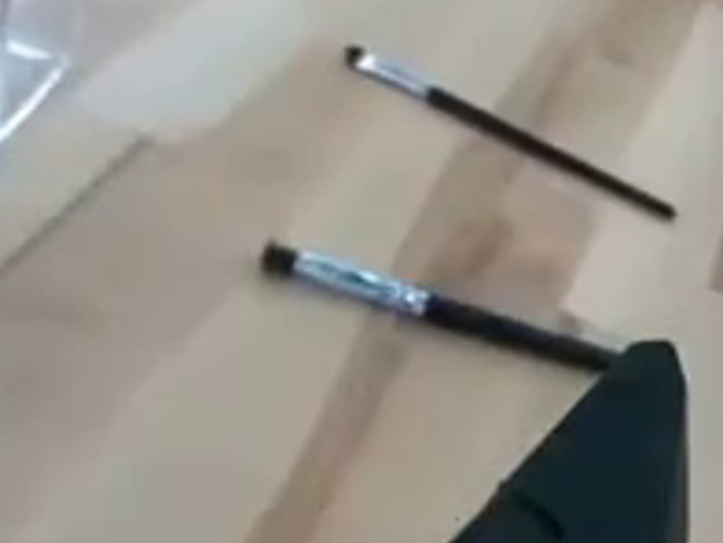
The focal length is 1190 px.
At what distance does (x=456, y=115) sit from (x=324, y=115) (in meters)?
0.05

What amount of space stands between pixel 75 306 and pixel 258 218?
65 millimetres

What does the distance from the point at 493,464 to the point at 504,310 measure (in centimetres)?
6.3

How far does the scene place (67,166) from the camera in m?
0.39

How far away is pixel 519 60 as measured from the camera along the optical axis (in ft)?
1.61

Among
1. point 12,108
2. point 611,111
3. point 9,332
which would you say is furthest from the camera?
point 611,111

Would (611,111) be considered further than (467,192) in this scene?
Yes

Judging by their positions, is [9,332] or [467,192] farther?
[467,192]

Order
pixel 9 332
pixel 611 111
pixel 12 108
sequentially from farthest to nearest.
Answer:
1. pixel 611 111
2. pixel 12 108
3. pixel 9 332

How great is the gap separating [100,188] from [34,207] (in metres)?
0.02

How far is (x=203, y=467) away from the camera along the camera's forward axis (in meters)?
0.31

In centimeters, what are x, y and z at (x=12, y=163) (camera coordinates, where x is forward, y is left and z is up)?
(38.3, 10.0, 3.3)

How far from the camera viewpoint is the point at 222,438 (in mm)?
320

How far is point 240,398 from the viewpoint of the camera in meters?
0.33

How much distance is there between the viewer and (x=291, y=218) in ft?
1.28

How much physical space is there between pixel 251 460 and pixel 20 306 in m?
0.08

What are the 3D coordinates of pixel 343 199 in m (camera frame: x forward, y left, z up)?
(0.400, 0.004, 0.024)

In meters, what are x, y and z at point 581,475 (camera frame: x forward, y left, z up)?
(0.078, -0.014, -0.013)

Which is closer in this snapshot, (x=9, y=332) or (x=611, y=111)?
(x=9, y=332)

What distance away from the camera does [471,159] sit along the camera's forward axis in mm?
433

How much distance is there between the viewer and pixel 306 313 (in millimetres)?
359

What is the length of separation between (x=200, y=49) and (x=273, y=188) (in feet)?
0.26

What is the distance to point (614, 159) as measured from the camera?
0.45 metres
